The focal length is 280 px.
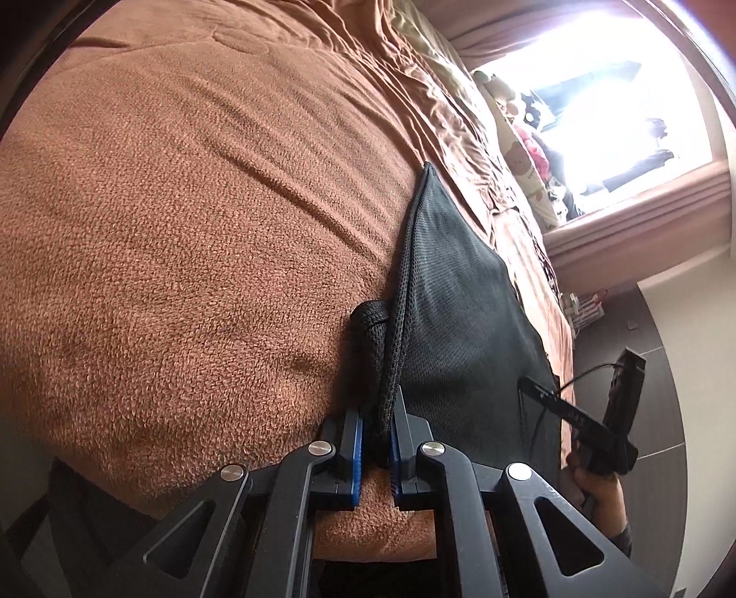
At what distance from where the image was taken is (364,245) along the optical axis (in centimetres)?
15.7

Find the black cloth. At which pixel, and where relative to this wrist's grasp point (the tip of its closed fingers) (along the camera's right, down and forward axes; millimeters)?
[465, 313], offset (73, -40, 77)

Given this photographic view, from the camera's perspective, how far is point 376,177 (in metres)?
0.186

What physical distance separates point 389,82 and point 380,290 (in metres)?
0.434

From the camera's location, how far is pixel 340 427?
94 millimetres

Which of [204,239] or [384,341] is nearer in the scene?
[204,239]

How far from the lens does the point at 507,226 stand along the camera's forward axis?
1.858 feet

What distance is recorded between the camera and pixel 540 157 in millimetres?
1296

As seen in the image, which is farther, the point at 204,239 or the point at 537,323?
the point at 537,323

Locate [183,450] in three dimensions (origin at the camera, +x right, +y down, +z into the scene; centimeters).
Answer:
(-5.4, 3.8, 6.3)

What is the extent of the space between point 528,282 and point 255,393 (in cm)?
64.2

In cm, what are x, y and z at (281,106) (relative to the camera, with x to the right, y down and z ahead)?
(-5.4, -13.1, 13.2)

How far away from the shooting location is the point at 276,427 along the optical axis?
0.090 metres

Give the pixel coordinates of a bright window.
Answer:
(612, 106)

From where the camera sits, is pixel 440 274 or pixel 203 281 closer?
pixel 203 281

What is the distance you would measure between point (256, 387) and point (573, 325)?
6.898ft

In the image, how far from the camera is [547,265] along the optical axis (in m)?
0.920

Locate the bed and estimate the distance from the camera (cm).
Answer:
(184, 239), 8.0 cm

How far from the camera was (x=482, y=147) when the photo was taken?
72.9cm

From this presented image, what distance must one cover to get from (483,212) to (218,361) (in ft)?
1.663
